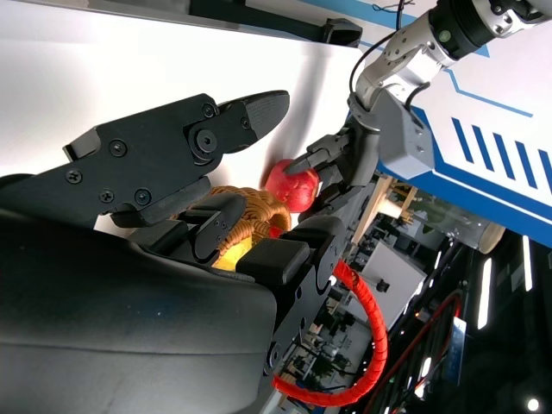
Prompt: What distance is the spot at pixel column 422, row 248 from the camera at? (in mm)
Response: 4786 millimeters

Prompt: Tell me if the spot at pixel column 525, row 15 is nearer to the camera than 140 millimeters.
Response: no

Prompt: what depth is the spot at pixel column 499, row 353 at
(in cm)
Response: 336.6 centimeters

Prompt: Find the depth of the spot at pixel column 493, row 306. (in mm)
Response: 3877 millimeters

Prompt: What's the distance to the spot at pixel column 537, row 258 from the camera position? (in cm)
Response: 364.4 centimeters

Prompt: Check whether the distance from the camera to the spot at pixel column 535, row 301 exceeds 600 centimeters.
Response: no

